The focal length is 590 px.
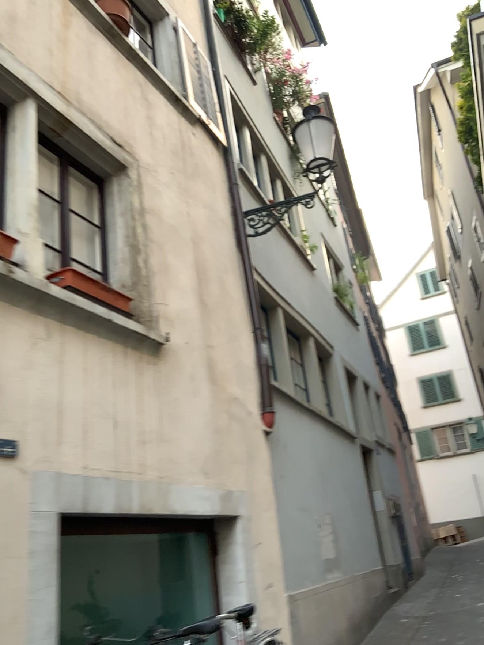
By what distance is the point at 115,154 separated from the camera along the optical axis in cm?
420

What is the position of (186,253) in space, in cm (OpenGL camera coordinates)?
(-45, 57, -476)

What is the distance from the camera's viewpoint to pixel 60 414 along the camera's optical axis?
9.72 ft

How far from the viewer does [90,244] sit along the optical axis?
4.02 metres

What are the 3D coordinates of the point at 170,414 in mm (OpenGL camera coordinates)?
(-468, -601, -3847)

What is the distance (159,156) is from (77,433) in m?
2.73

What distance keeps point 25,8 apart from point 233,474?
3.46 meters

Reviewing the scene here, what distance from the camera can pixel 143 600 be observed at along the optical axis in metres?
4.16

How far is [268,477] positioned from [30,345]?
103 inches

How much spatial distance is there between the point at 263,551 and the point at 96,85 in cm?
362

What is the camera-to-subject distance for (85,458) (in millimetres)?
3055

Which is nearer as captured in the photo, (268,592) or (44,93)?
(44,93)

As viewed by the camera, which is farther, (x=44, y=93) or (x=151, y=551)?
(x=151, y=551)

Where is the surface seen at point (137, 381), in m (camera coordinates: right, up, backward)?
(-0.64, -0.36, -3.62)

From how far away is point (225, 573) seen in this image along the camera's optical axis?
162 inches

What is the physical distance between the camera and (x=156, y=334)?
386cm

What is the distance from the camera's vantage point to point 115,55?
15.4 ft

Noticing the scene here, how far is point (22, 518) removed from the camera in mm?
2570

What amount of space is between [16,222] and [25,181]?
0.27 meters

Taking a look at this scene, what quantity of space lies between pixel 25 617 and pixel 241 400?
2.64 m
